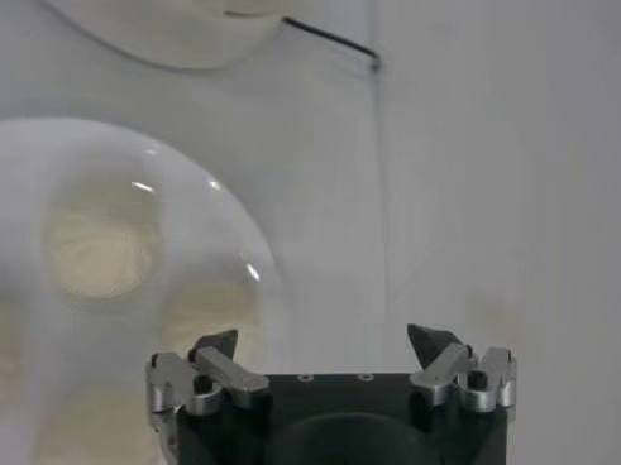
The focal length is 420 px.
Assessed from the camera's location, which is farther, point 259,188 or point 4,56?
point 259,188

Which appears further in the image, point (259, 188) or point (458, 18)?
point (458, 18)

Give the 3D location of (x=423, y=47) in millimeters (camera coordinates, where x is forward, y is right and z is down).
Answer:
(553, 148, -244)

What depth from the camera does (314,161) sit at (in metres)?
0.48

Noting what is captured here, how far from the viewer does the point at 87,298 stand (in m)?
0.29

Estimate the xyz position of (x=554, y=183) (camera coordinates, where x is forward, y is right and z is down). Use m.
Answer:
(0.411, 0.240, -0.048)

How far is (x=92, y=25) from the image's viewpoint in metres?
0.32

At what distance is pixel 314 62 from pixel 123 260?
0.34m

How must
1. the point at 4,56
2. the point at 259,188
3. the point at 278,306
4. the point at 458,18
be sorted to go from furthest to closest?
the point at 458,18 → the point at 259,188 → the point at 278,306 → the point at 4,56

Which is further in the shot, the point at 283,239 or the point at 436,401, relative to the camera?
the point at 283,239

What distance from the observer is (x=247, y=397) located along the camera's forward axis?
0.473 feet

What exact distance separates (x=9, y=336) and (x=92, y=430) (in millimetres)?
83

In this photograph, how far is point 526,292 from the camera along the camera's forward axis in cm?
41.4

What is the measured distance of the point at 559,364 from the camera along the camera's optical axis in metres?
0.38

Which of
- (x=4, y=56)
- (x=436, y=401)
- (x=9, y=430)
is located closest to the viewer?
(x=436, y=401)

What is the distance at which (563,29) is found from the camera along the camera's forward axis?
17.34 inches

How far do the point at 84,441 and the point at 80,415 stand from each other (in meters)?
0.02

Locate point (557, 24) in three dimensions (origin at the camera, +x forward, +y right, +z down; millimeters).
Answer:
(445, 262, -221)

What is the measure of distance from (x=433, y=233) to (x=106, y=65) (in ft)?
1.23

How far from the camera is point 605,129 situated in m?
0.39

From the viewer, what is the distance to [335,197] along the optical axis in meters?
0.49

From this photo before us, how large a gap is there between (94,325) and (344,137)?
1.172ft

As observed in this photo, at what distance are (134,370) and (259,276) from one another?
0.13 m
